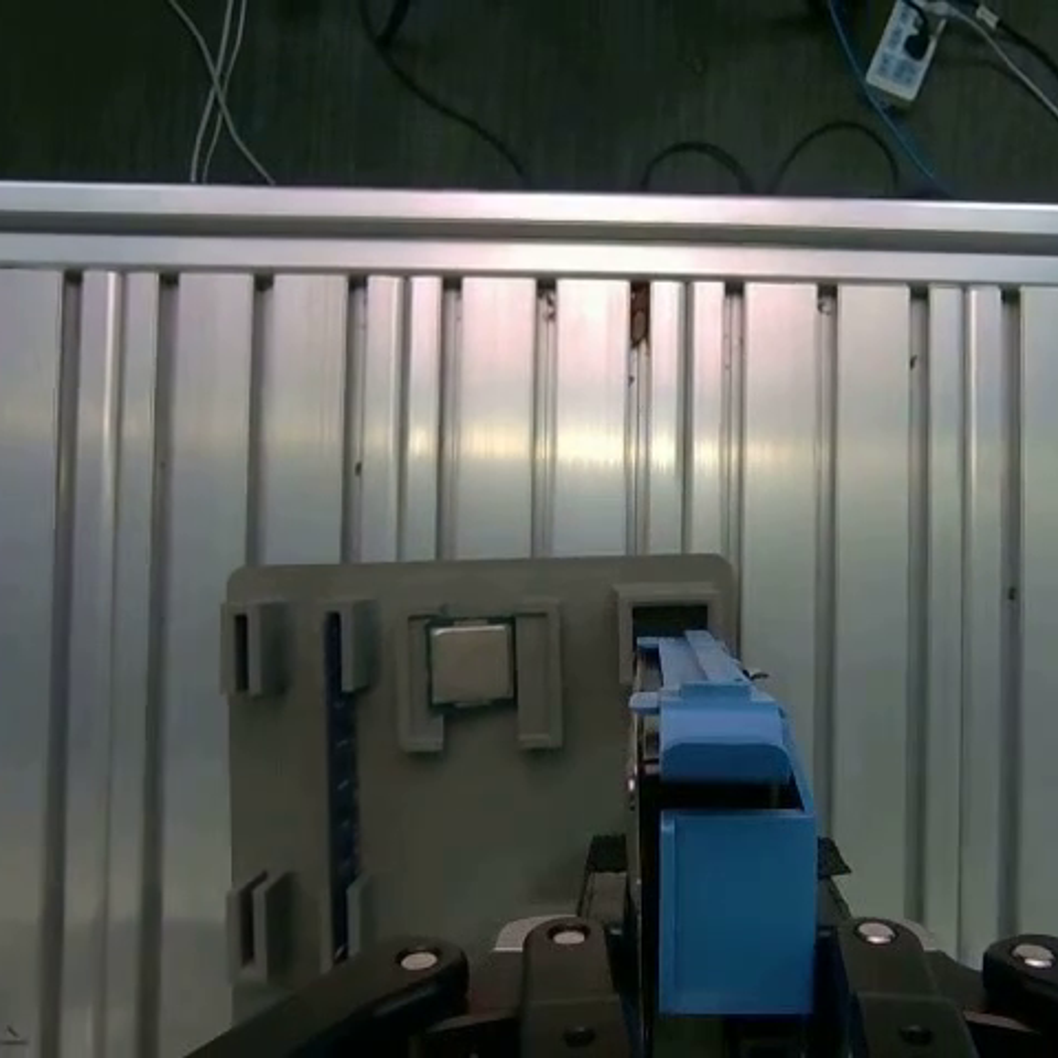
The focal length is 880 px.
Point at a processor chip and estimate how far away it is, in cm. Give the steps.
Location: (468, 662)
Endpoints: (428, 666), (512, 661)
Size in pixels = sqrt((512 - 428)^2 + (666 - 661)^2) = 84 px
Real size: about 3.3 cm
Distance = focal length * real size / size in pixels = 880 * 3.3 / 84 = 34.6 cm
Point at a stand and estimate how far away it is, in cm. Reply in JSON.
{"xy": [477, 882], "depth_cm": 35.5}
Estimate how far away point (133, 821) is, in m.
0.361
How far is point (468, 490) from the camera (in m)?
0.368
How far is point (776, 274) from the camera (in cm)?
37.3
